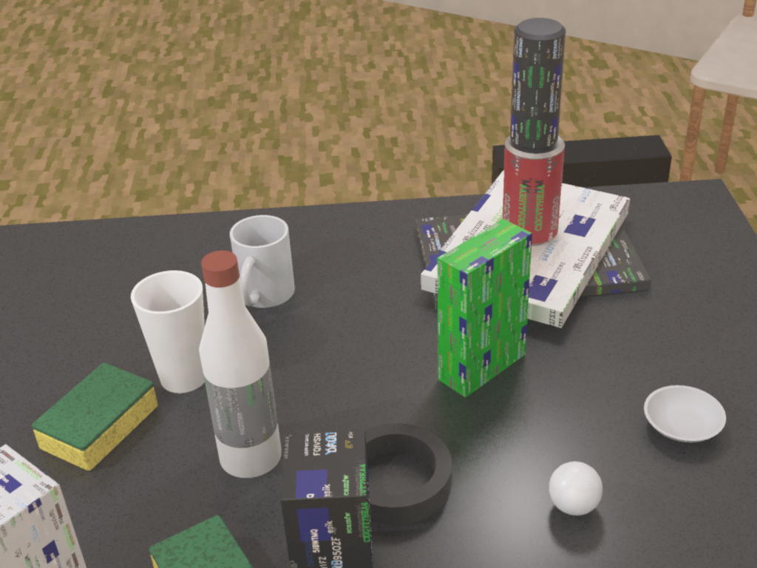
Prompt: From this vantage point, how far off is the can at pixel <537, 83>?
Response: 108.6 cm

Prompt: Any idea how far the spot at <185, 558> is from the sponge at pixel <95, 416>?
Response: 20.6 cm

Prompt: Out of the cup at pixel <173, 327> and the spot at <185, 558>, which one is the farther away?
Response: The cup at pixel <173, 327>

Prompt: Camera-to-mug at pixel <263, 262> range?
Response: 115.4 cm

Prompt: distance between the mug at pixel <263, 262> and the cup at pixel <173, 327>?
Response: 16.8 cm

Prompt: Between the spot at <486, 58> and the spot at <633, 350>, which is nearer the lens?
Response: The spot at <633, 350>

Prompt: What is the distance between the spot at <633, 350> and the can at pixel <537, 83>, measured point to point?
Response: 30.1 cm

